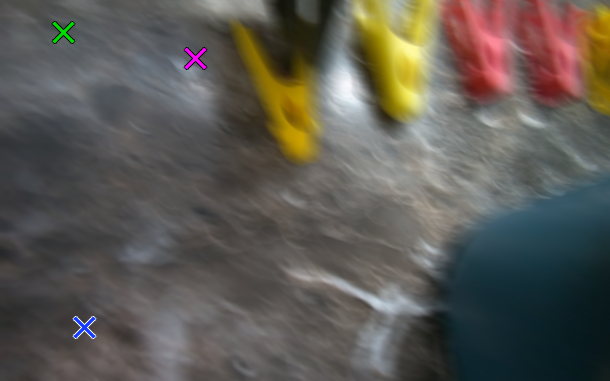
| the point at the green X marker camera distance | 0.084 m |
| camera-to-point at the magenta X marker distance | 0.092 m |
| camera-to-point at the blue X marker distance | 0.074 m |
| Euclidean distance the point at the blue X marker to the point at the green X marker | 0.104 m |
